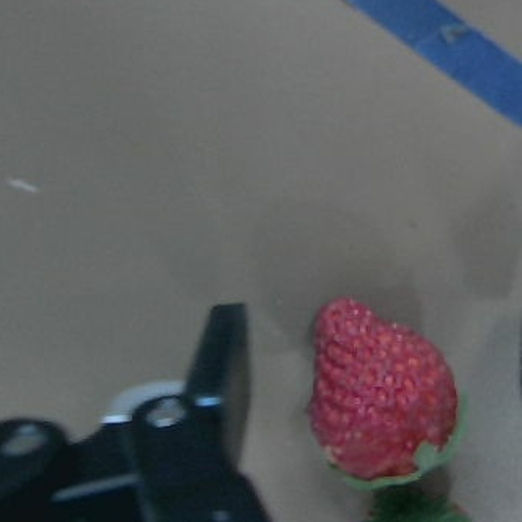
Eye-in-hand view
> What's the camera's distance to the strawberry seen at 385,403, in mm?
~139 mm
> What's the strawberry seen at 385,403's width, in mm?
~29 mm
